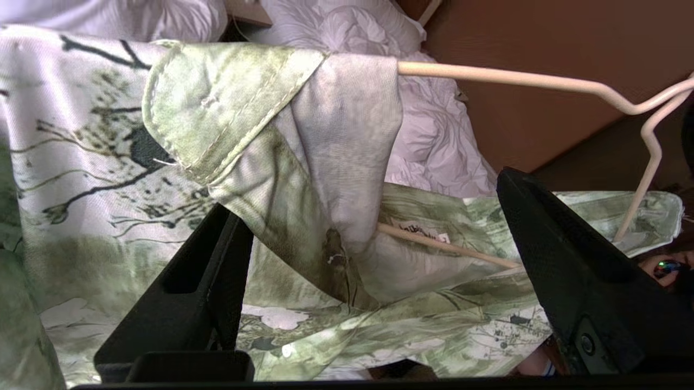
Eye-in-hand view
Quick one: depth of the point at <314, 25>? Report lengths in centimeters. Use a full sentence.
Seen from the camera, the point at <314, 25> lies at a depth of 164.0 cm.

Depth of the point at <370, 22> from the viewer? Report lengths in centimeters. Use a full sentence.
From the lens, the point at <370, 22> is about 164.9 cm away.

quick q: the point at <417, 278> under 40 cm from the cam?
yes

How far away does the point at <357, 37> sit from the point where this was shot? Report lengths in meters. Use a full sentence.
The depth of the point at <357, 37> is 1.552 m.

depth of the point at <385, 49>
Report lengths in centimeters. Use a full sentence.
The camera is separated from the point at <385, 49> by 167.8 cm.

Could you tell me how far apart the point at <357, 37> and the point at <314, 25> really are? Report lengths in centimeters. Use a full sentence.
A string stretched from the point at <357, 37> to the point at <314, 25> would measure 23.7 cm.

